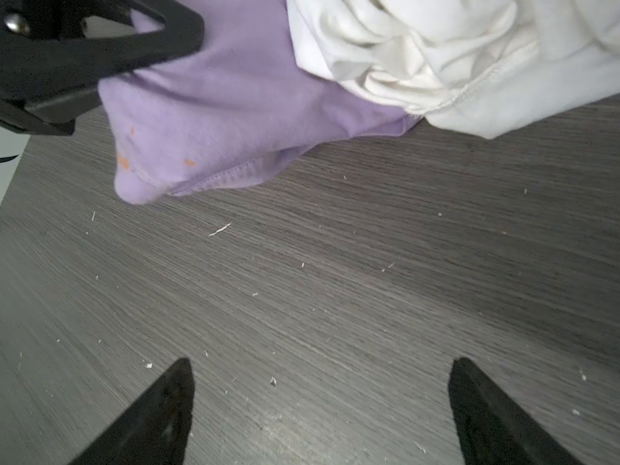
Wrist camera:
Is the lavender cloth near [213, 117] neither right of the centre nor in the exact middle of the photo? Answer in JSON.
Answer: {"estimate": "yes"}
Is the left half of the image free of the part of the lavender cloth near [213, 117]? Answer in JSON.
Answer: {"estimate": "no"}
